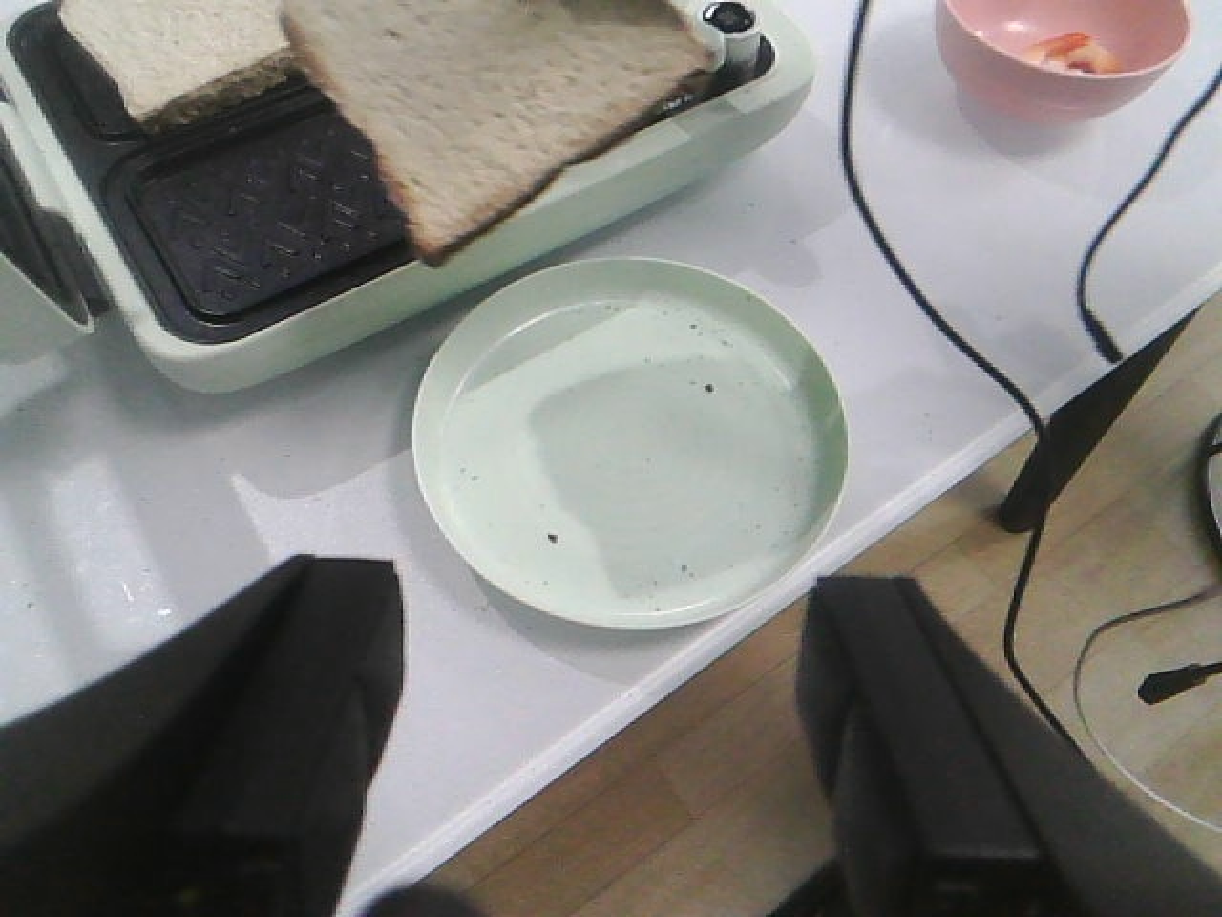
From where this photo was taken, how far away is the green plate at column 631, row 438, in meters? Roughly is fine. 0.41m
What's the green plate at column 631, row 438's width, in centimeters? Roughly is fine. 18cm
